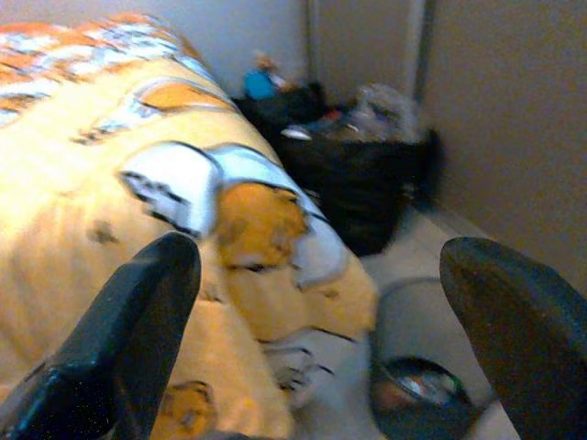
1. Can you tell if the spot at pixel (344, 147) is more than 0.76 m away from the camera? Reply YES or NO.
YES
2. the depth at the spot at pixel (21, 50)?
92 cm
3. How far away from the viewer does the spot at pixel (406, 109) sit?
105 cm
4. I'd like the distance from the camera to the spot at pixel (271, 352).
49 cm
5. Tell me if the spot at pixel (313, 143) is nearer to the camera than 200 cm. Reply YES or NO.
YES
